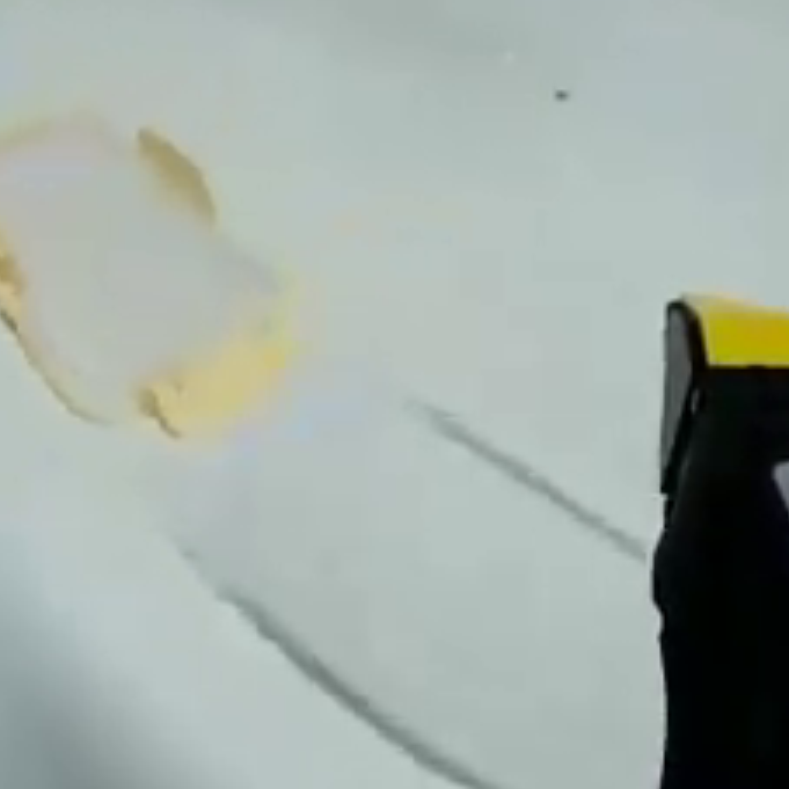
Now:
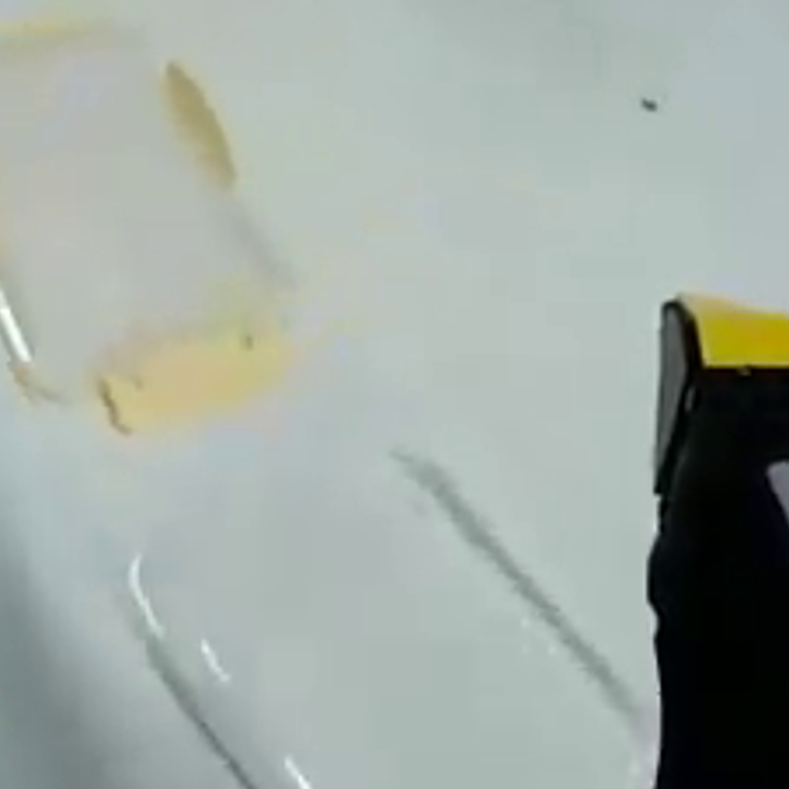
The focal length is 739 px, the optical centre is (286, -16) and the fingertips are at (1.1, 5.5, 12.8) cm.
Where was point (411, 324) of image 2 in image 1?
[402, 306]
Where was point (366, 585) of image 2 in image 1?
[418, 520]
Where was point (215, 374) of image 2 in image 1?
[241, 374]
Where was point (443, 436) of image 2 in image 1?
[454, 388]
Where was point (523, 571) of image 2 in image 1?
[554, 486]
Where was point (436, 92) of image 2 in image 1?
[378, 118]
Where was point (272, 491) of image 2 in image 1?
[314, 459]
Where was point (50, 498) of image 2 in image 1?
[123, 504]
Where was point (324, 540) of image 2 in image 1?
[371, 490]
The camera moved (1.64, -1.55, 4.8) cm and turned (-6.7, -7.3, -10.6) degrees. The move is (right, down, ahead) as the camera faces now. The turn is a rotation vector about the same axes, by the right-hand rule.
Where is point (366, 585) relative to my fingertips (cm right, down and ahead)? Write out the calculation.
In image 1: (418, 520)
Lens distortion: too large to triangulate
Depth ~ 16.8 cm
Right of the camera ~ 2.4 cm
Down from the camera ~ 18.3 cm
From the fingertips = (right, down, depth) - fingertips = (2.4, 18.3, 16.8) - (1.1, 5.5, 12.8) = (1.3, 12.8, 4.0) cm
Would closing now pinch that exact spot? no
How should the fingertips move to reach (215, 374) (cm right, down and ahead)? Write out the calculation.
In image 1: (241, 374)
Lens distortion: noticeable, but triangulation still works here
Without the rotation = (241, 374) rotated by (6.7, 7.3, 10.6) degrees = (275, 263)
Parallax in y = 263 - 374 = -111 px
Pixels from centre = 263 - (-16) = 279 px
Depth = (focal length * move down - pixels from centre * move ahead) / parallax = (739 * (-1.55) - 279 * 4.8) / (-111) = (-1145.45 - 1339.2) / (-111) = -2484.65 / (-111) = 22.4 cm
Right of the camera ~ -2.4 cm
Down from the camera ~ 13.2 cm
From the fingertips = (right, down, depth) - fingertips = (-2.4, 13.2, 22.4) - (1.1, 5.5, 12.8) = (-3.5, 7.7, 9.6) cm
Would closing now pinch that exact spot? no
